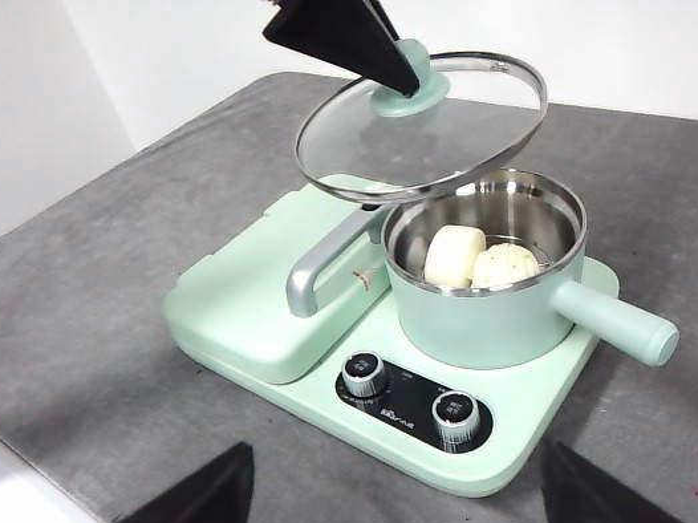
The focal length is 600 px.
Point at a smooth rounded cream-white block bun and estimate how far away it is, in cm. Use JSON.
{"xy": [455, 246], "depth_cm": 47.3}
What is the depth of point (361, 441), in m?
0.451
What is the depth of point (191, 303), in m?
0.539
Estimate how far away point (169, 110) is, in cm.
146.2
